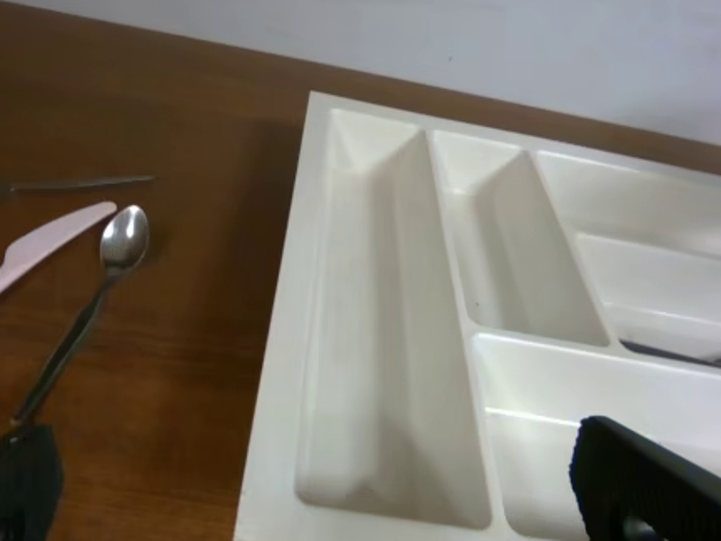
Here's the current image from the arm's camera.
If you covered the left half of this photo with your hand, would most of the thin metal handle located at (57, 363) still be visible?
no
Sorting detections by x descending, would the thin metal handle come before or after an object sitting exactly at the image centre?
after
